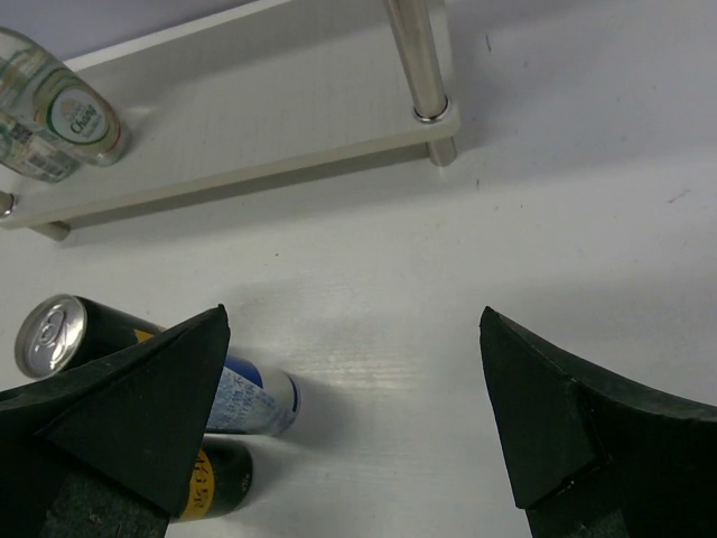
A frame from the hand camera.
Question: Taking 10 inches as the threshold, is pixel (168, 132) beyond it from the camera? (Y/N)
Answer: Y

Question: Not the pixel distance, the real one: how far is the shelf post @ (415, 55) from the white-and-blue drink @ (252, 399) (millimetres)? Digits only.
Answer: 251

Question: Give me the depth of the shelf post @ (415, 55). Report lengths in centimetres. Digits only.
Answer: 28.8

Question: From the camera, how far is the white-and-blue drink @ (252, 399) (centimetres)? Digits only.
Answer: 29.2

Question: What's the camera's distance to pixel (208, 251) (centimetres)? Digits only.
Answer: 44.6

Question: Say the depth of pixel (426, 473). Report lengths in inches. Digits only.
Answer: 12.4

